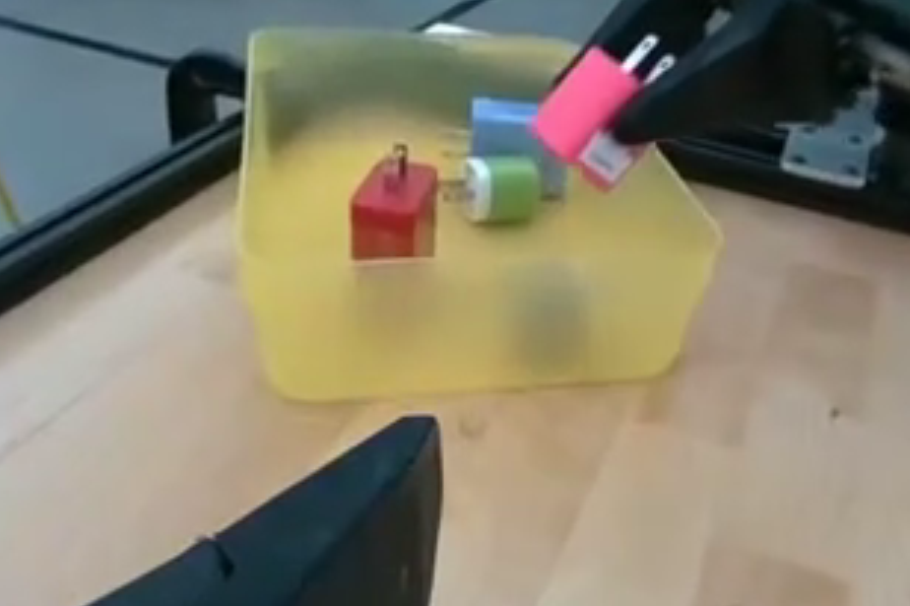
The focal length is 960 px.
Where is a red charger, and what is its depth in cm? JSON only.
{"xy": [391, 208], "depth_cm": 39.0}
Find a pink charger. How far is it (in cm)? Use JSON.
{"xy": [601, 81], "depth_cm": 34.1}
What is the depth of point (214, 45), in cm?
288.8
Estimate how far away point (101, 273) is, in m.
0.42
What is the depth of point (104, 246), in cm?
43.8
